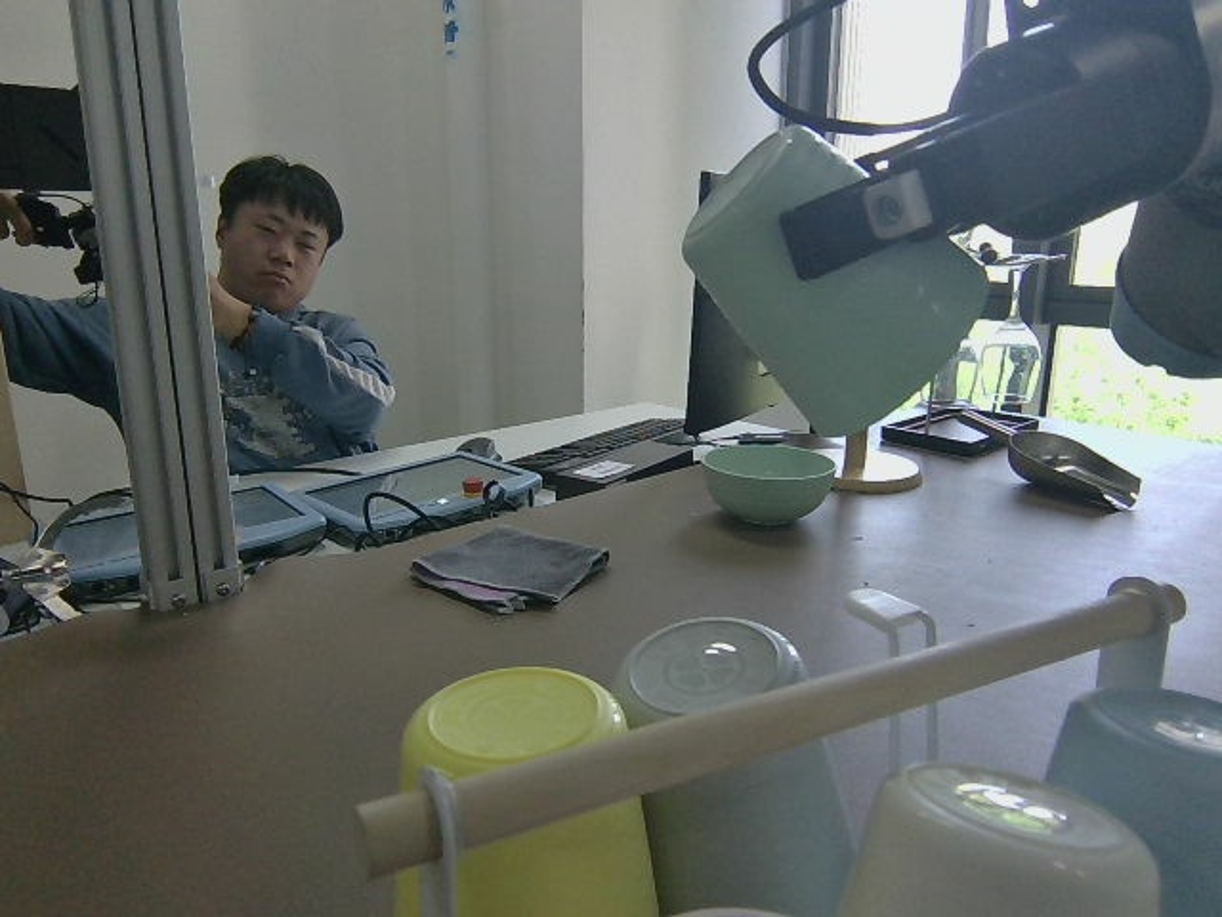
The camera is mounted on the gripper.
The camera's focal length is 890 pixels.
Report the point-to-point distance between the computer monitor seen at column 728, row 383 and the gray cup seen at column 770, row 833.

Around 96.4 centimetres.

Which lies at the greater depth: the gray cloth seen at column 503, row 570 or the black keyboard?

The black keyboard, it's more distant.

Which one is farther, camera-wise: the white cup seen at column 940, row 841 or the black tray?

That's the black tray.

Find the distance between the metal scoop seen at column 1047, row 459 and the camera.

Estimated at 98.4 centimetres.

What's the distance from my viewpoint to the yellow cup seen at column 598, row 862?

It's 20.9 centimetres away.

